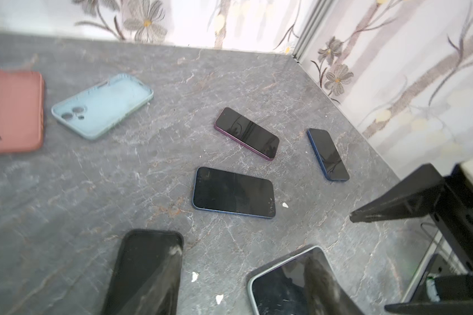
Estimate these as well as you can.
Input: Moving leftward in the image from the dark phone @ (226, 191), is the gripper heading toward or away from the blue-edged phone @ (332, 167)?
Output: Away from.
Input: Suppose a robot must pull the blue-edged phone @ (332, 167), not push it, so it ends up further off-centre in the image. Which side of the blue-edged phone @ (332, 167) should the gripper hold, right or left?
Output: Right.
